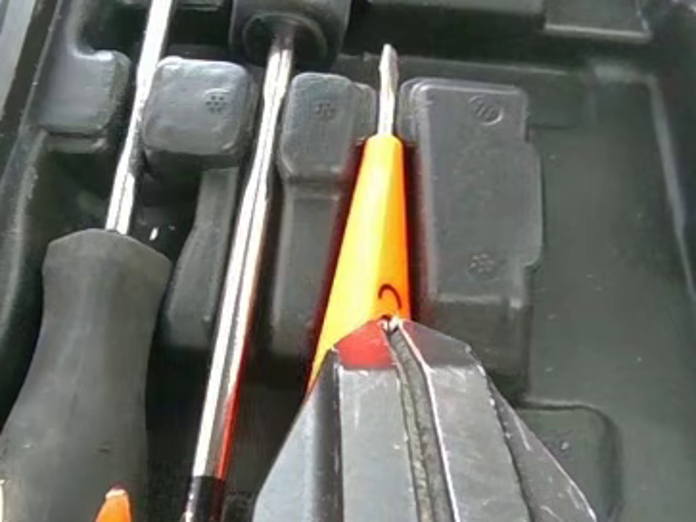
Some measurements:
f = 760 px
The estimated depth of the point at (137,129) from the camera is 0.130 m.
The camera is separated from the point at (355,167) by 0.124 m.
Measured point to point, the point at (137,129) and the point at (259,311) are 0.040 m apart.
